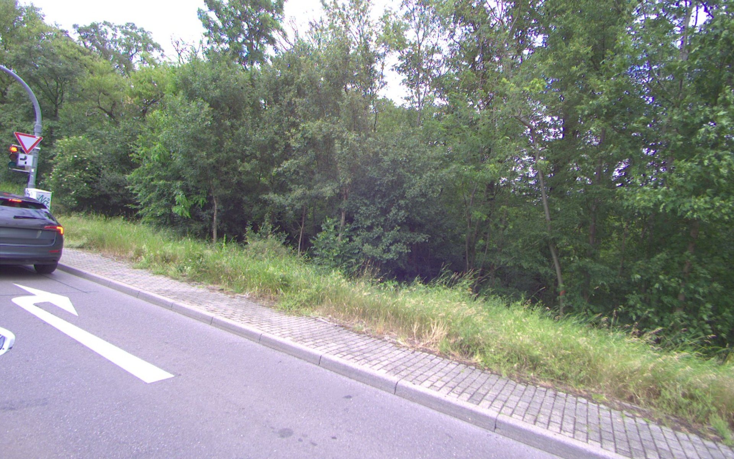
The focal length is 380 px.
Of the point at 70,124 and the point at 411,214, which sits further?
the point at 70,124

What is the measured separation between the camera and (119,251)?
10.0 metres

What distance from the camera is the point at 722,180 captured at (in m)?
6.82

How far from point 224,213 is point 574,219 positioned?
1320 centimetres

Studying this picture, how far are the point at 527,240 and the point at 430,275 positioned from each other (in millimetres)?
4112

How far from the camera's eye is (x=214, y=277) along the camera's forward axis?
7947mm

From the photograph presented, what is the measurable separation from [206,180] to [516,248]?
11.8m

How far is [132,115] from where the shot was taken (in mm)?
21891

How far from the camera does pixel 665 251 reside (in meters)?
10.1

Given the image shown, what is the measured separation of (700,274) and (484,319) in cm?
602

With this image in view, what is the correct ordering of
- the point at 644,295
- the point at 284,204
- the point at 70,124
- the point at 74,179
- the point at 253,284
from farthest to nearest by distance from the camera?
the point at 70,124 > the point at 74,179 > the point at 284,204 > the point at 644,295 > the point at 253,284

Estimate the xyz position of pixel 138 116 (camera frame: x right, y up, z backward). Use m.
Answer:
(-13.45, 6.93, -22.10)

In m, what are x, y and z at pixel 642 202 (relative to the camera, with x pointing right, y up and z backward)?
(5.76, 0.75, -7.95)

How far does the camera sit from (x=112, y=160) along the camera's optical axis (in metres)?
19.7

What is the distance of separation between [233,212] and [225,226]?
115 centimetres

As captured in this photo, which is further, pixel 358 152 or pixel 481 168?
pixel 481 168

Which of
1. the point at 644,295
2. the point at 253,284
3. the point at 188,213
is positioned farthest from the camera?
the point at 188,213

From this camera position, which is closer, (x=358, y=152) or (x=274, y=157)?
(x=358, y=152)

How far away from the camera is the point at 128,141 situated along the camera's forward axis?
19772 millimetres

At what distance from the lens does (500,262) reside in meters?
14.7

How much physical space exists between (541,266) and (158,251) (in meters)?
10.7

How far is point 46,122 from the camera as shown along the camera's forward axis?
2008cm

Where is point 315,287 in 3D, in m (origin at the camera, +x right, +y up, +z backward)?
(-0.95, -0.83, -6.79)
